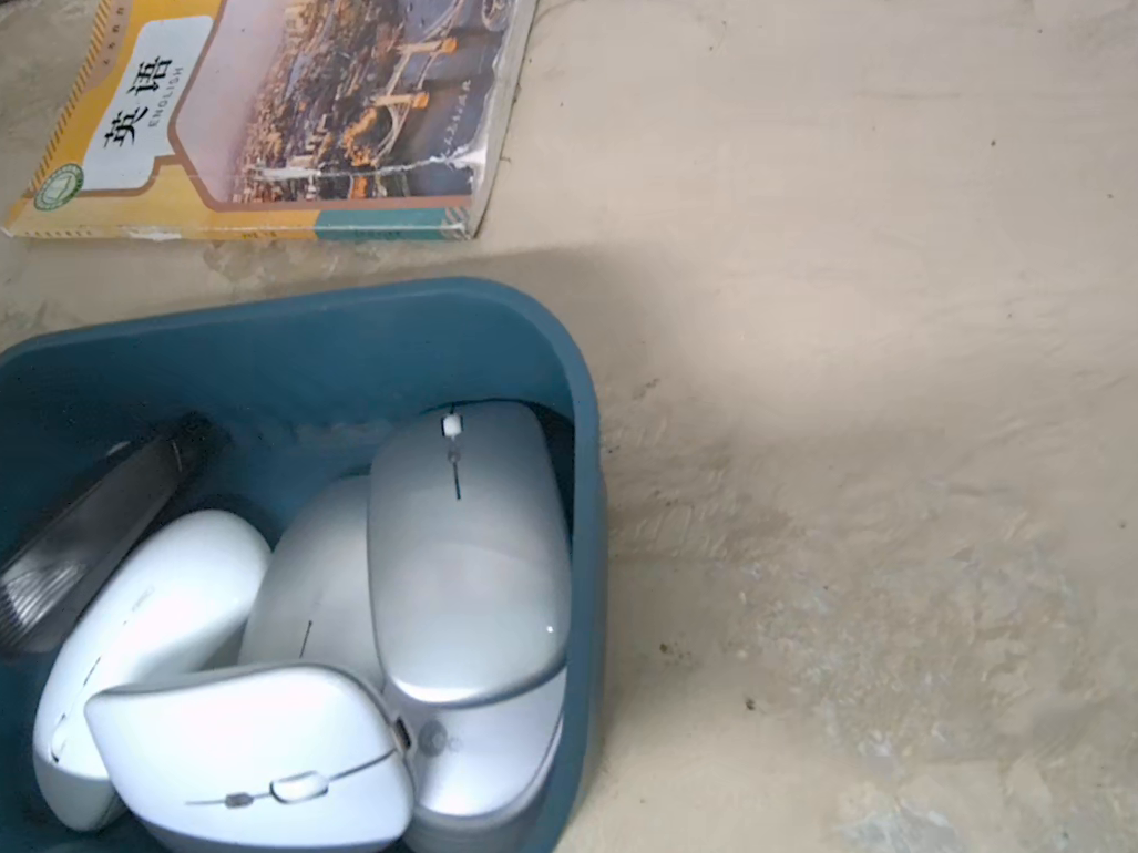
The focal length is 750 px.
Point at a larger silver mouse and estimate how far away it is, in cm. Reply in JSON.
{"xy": [464, 519], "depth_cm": 21.1}
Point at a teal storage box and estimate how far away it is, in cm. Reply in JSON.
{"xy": [309, 371], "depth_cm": 26.3}
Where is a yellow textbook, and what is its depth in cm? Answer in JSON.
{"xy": [309, 34], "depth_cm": 35.8}
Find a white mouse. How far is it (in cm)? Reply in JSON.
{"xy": [162, 620], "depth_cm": 25.6}
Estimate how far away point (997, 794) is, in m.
0.197
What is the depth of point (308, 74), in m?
0.347
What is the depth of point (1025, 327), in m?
0.233
